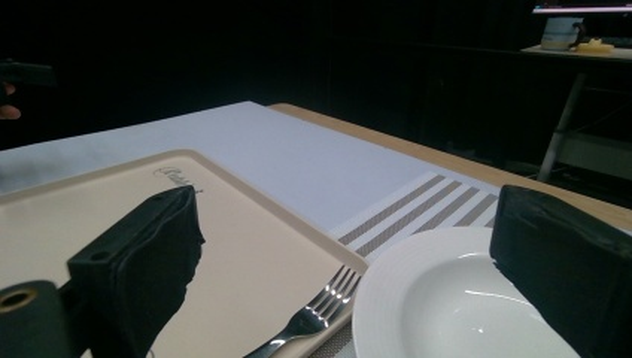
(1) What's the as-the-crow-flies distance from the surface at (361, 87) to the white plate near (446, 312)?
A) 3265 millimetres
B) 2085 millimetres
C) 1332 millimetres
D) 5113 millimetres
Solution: C
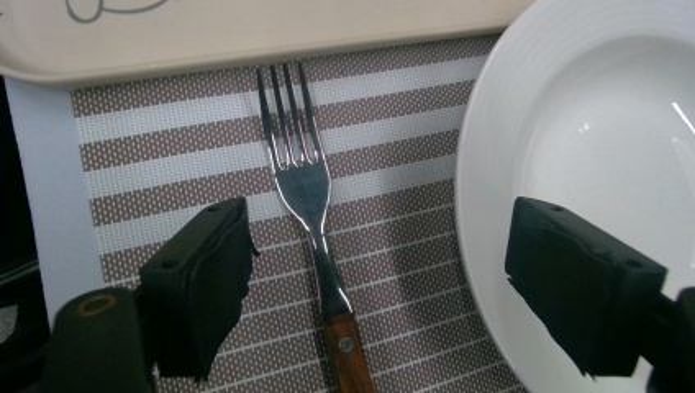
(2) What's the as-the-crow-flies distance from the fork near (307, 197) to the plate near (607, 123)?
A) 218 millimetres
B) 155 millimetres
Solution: B
